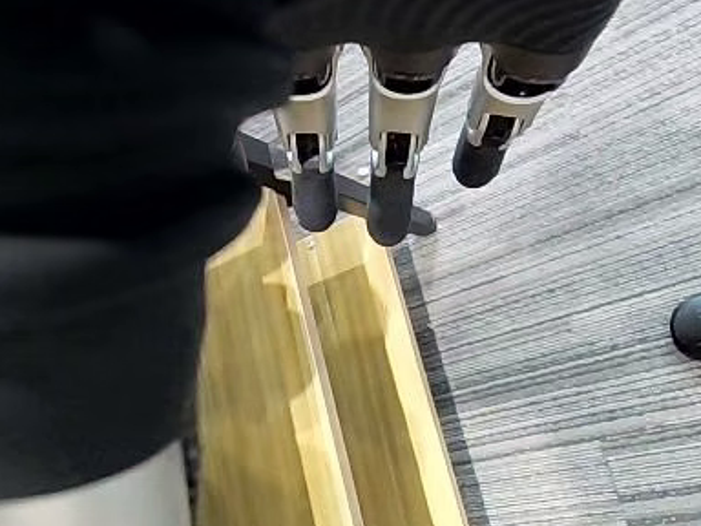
The distance between the lens and pixel (19, 472) is 5.0 centimetres.
The estimated depth of pixel (634, 73) from the camera is 55.2 centimetres.
The z-distance from the camera to pixel (548, 333) is 57.6 centimetres.
Measured from the camera, pixel (621, 108) is 55.5 centimetres away.
The estimated depth of pixel (621, 156) from the camera is 55.1 centimetres.
The estimated depth of pixel (663, 455) from the camera is 51.4 centimetres.
